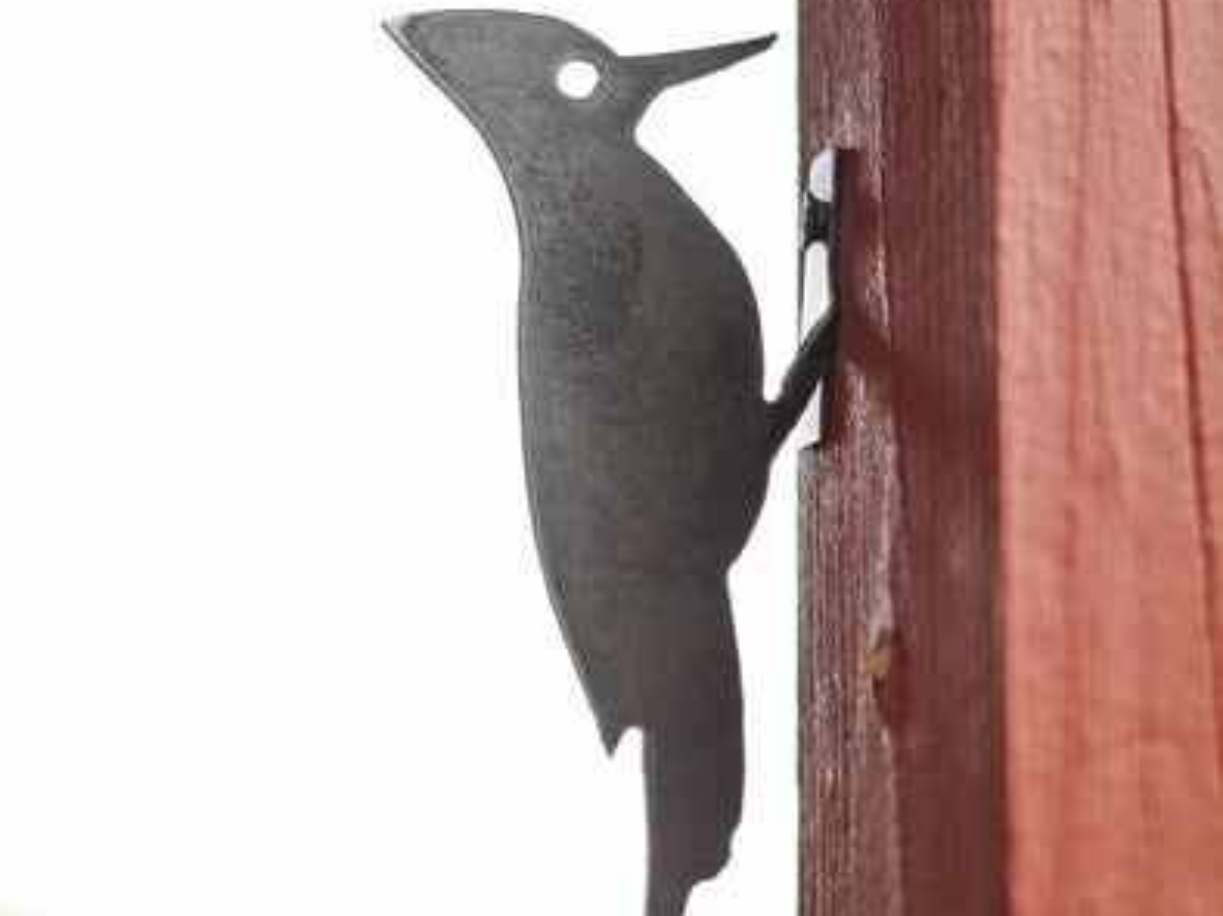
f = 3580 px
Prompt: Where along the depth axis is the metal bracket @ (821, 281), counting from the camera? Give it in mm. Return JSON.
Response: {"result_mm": 899}

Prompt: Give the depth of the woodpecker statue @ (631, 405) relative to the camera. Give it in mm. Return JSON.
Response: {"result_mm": 891}

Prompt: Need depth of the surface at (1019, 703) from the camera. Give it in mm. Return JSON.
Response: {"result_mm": 789}

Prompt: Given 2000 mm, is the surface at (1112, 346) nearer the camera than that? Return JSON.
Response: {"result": true}

